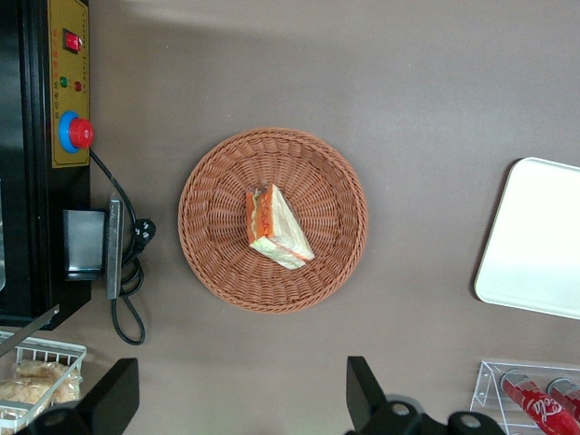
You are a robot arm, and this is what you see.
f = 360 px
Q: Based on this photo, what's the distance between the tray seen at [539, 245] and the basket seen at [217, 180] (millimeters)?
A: Roughly 576 millimetres.
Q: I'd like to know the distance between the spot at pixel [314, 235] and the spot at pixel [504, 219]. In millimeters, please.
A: Roughly 337 millimetres.
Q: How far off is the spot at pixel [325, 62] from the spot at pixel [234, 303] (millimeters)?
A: Roughly 410 millimetres.
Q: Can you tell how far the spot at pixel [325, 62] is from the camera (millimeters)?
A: Roughly 573 millimetres.
